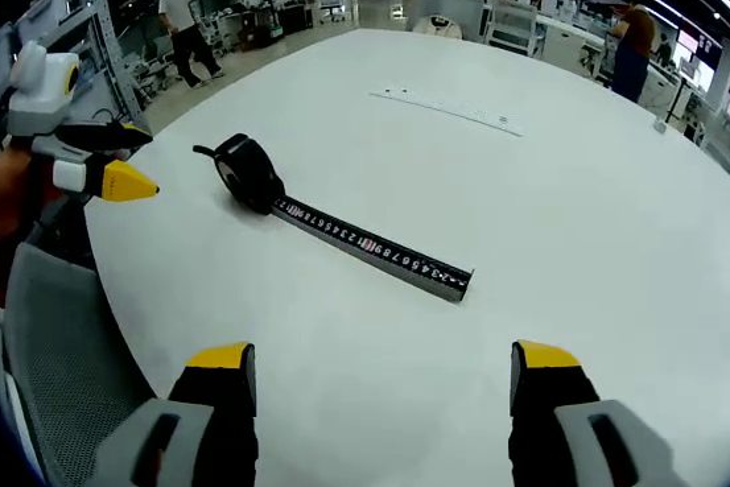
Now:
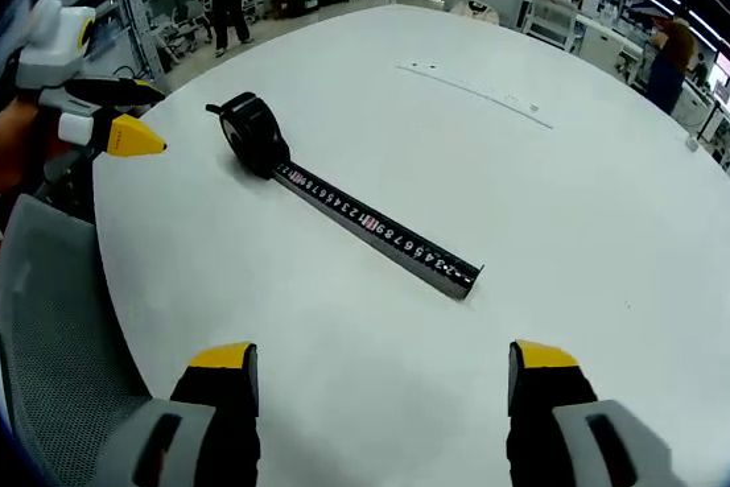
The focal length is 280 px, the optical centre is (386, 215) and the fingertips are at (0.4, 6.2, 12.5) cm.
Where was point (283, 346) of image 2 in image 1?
[282, 359]
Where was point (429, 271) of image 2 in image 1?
[426, 280]
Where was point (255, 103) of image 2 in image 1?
[249, 144]
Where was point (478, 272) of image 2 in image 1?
[470, 276]
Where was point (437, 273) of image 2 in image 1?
[434, 281]
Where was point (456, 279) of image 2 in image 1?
[451, 284]
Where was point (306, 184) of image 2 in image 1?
[304, 216]
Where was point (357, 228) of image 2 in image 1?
[356, 251]
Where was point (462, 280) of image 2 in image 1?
[457, 285]
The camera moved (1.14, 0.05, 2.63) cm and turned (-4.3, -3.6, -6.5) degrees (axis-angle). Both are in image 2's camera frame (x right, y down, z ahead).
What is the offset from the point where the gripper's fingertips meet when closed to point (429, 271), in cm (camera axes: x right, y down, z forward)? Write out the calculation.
Match in image 1: (426, 280)
Lens distortion: small
Without the rotation = (426, 280) rotated by (4.3, 3.6, 6.5) degrees = (437, 264)
Shift in x = 437 − 429 = 8 px, too small to triangulate
Depth ≈ 21.7 cm
Right of the camera = (x − centre x) × depth ÷ focal length = (429 − 386) × 21.7 ÷ 280 = 3.3 cm
Down from the camera = (y − centre y) × depth ÷ focal length = (271 − 215) × 21.7 ÷ 280 = 4.3 cm
From the fingertips = (right, down, depth) − fingertips = (3.3, 4.3, 21.7) − (0.4, 6.2, 12.5) = (2.9, -1.9, 9.2) cm
If I closed now, would that point be between the fingertips? no
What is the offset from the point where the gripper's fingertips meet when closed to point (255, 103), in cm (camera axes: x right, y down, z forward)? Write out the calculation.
Match in image 1: (249, 144)
Lens distortion: too large to triangulate
Depth ≈ 25.2 cm
Right of the camera ≈ -13.7 cm
Down from the camera ≈ -11.7 cm
From the fingertips = (right, down, depth) − fingertips = (-13.7, -11.7, 25.2) − (0.4, 6.2, 12.5) = (-14.1, -17.9, 12.7) cm
If I closed now, would that point be between the fingertips? no
